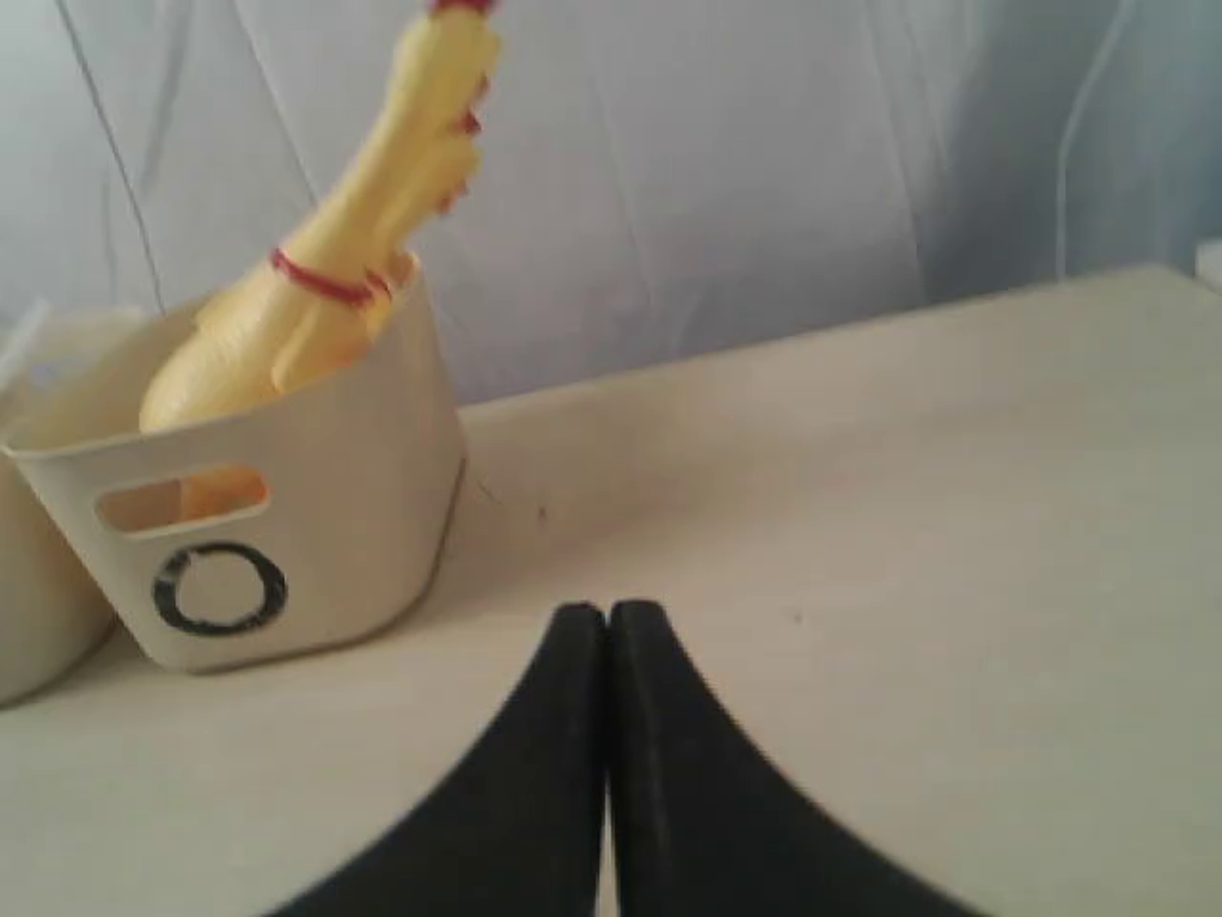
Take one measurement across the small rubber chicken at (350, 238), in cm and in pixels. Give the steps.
Actual size ≈ 21.4 cm
Edge pixels: (220, 415), (497, 40)
Apparent size = sqrt((497 - 220)^2 + (415 - 40)^2) = 466 px
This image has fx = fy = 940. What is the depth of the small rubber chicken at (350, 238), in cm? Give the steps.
Depth = focal length * actual size / apparent size = 940 * 21.4 / 466 = 43.2 cm
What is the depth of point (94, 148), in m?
0.777
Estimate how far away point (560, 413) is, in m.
0.673
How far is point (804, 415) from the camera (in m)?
0.591
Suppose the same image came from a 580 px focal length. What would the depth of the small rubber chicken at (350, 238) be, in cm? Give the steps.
Depth = focal length * actual size / apparent size = 580 * 21.4 / 466 = 26.6 cm
